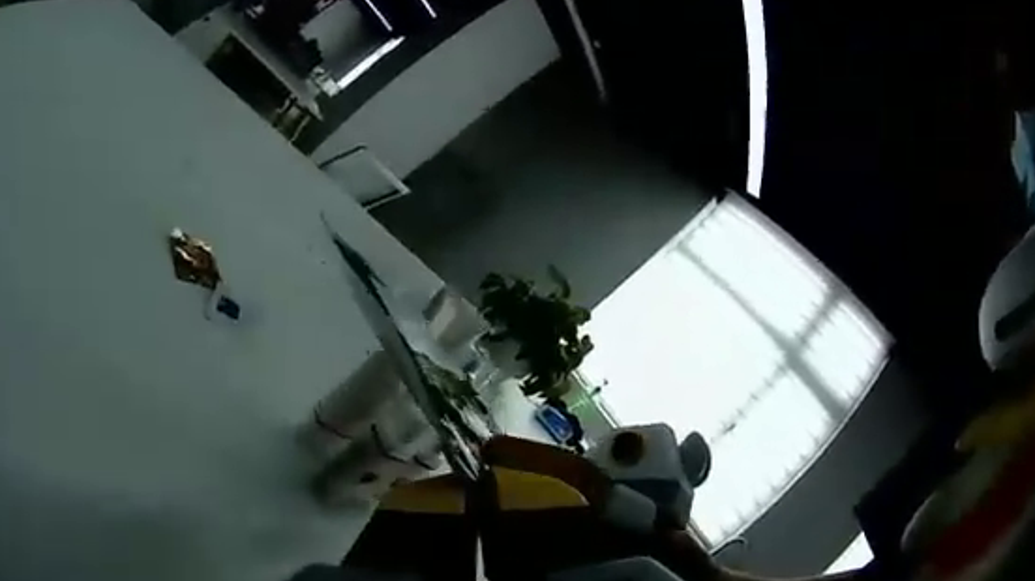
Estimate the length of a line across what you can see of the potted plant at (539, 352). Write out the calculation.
Physical span ≈ 32.0 cm
Edge pixels: (531, 282), (545, 395)
Span in pixels = sqrt((545 - 531)^2 + (395 - 282)^2) = 114 px
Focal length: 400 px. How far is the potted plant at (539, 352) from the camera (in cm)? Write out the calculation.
Distance from the camera = focal length * physical span / span in pixels = 400 * 32.0 / 114 = 112.3 cm
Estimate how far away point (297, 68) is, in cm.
306.0
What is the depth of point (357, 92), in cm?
272.5
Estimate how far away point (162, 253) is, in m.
0.290
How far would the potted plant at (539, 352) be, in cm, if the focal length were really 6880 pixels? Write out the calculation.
Distance from the camera = focal length * physical span / span in pixels = 6880 * 32.0 / 114 = 1931.2 cm
